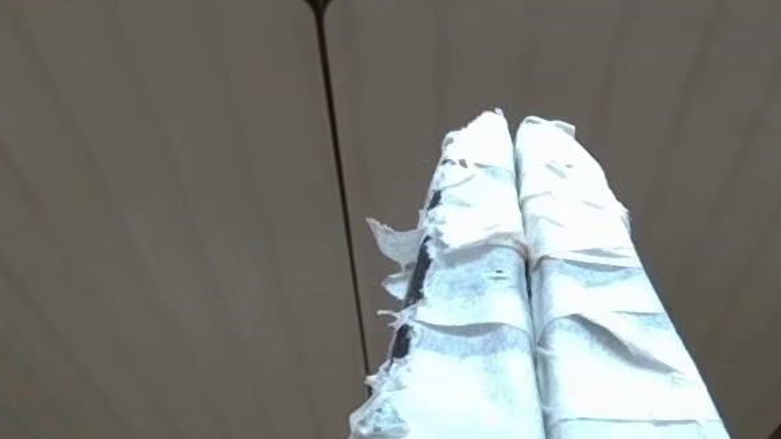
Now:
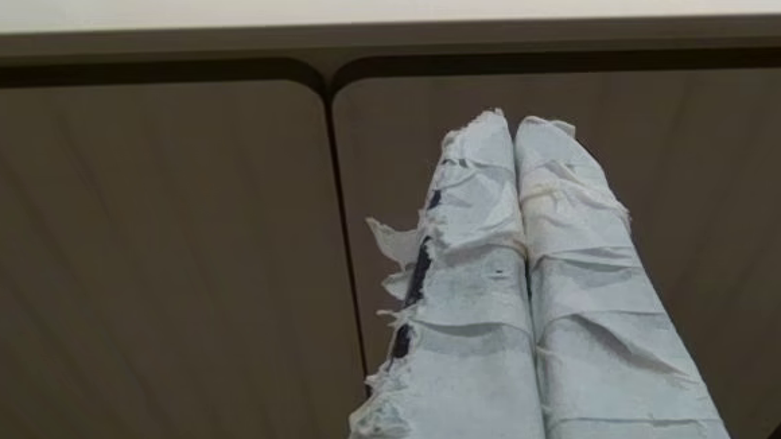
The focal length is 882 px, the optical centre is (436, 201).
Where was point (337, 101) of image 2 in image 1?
[330, 15]
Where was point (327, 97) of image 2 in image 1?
[319, 10]
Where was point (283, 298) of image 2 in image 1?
[275, 251]
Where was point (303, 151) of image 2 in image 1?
[294, 75]
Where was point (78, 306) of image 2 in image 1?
[54, 260]
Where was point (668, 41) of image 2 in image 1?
out of view
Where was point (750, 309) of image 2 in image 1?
[776, 267]
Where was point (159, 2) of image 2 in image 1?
out of view
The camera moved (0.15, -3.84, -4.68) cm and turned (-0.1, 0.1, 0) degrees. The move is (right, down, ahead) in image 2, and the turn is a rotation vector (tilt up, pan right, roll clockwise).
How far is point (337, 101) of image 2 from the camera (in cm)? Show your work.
Match in image 1: (330, 15)
Lens distortion: small
With the camera's turn undone = (330, 15) rotated by (0.1, -0.1, 0) degrees = (328, 13)
Disparity in y = 13 - 101 = -88 px
Pixels from centre = 13 - 201 = -188 px
Depth = (focal length * move down - pixels from centre * move ahead) / disparity = (882 * (-3.84) - (-188) * (-4.68)) / (-88) = (-3386.88 - 879.84) / (-88) = -4266.72 / (-88) = 48.5 cm
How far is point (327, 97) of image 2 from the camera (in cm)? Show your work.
Match in image 1: (319, 10)
Lens distortion: small
With the camera's turn undone = (319, 10) rotated by (0.1, -0.1, 0) degrees = (317, 8)
Disparity in y = 8 - 97 = -89 px
Pixels from centre = 8 - 201 = -193 px
Depth = (focal length * move down - pixels from centre * move ahead) / disparity = (882 * (-3.84) - (-193) * (-4.68)) / (-89) = (-3386.88 - 903.24) / (-89) = -4290.12 / (-89) = 48.2 cm
